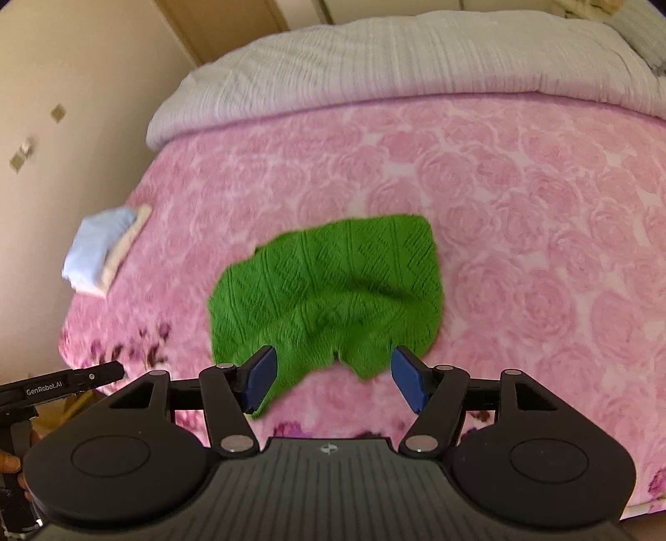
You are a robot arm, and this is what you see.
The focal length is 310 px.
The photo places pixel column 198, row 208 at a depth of 0.807 m.
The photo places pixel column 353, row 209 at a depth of 0.624 m.
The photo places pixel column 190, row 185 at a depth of 0.878 m.
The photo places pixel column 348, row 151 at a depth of 0.708 m.
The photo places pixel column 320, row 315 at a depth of 0.454 m.
